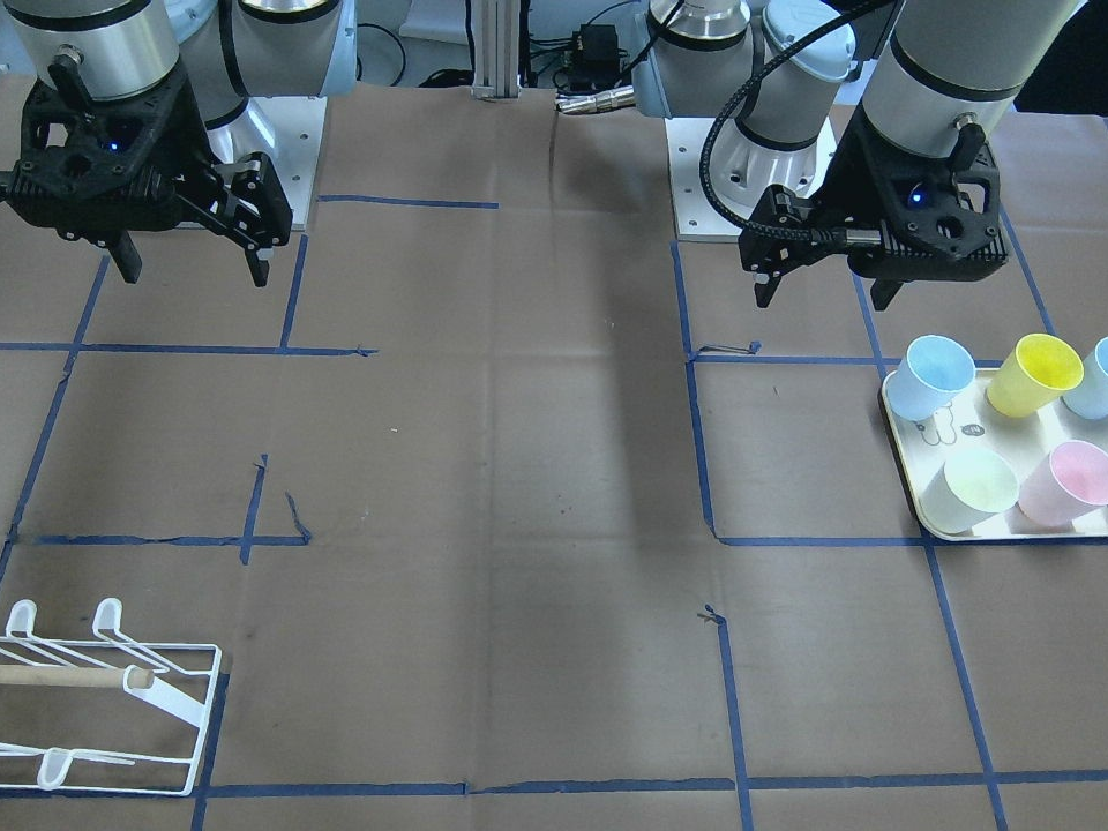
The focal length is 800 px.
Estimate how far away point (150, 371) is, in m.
0.940
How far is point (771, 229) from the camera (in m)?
0.536
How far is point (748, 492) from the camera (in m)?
0.901
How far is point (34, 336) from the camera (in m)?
0.952
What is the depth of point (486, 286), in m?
1.025
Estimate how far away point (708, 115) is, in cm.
99.0
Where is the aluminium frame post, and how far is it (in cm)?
(496, 22), 108.7 cm
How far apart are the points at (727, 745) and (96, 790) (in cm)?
57.6
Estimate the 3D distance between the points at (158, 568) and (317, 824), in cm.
30.3
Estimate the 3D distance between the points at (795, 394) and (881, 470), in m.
0.130
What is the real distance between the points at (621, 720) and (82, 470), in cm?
62.9
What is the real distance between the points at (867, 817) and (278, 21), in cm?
101.0
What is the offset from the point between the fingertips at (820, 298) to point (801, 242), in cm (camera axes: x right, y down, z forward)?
-3.4, -2.9, -6.3
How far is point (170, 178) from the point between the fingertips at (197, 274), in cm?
12.3
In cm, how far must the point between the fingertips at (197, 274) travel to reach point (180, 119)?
15.3
